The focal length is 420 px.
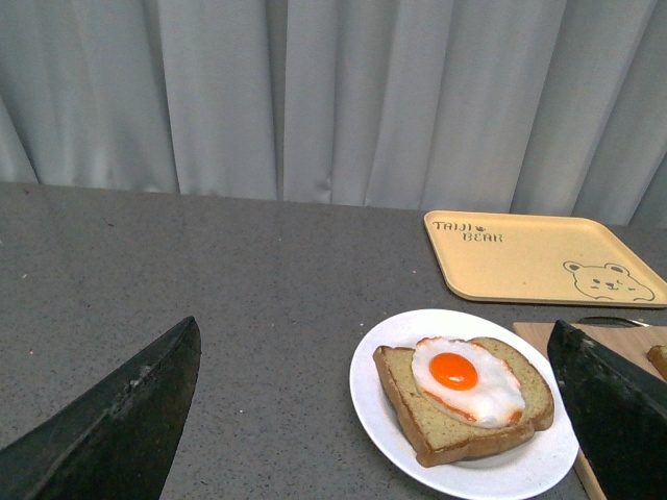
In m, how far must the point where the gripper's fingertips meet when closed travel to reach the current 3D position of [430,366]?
0.281

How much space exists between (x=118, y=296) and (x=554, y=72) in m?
0.687

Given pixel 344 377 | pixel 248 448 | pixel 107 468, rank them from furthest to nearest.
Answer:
pixel 344 377, pixel 248 448, pixel 107 468

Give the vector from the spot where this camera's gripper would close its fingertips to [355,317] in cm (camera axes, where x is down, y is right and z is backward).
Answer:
(5.4, 1.7, -39.3)

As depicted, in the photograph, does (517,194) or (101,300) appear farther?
(517,194)

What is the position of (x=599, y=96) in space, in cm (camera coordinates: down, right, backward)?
(-23.8, 39.7, -61.3)

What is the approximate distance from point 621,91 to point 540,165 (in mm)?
153

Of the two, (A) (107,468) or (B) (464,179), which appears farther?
(B) (464,179)

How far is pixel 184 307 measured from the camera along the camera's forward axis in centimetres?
49.2

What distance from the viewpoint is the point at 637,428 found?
0.239 ft

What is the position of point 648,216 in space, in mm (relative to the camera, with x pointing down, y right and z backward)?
(-73, 571, -745)

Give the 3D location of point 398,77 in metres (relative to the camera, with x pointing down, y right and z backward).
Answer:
(-0.263, 0.096, -0.609)

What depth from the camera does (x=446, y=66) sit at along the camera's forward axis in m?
0.606

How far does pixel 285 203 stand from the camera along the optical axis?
74.3cm

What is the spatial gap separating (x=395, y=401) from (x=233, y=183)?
506mm

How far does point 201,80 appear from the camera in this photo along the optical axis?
2.068 feet

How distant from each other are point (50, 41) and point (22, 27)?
0.038 m

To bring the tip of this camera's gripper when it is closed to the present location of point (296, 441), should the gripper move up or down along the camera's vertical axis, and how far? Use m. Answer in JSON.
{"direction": "down", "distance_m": 0.140}

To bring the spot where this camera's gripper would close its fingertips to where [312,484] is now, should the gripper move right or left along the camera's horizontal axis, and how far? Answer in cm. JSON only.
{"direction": "left", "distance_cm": 2.7}

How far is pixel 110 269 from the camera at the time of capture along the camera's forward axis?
55.0cm

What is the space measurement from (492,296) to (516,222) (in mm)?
243

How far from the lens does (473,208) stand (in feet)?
2.396

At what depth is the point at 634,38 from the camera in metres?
0.570

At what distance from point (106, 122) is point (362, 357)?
22.34 inches

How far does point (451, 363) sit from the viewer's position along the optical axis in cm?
36.0

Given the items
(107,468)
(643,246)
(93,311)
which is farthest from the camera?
(643,246)

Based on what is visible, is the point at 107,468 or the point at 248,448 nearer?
the point at 107,468
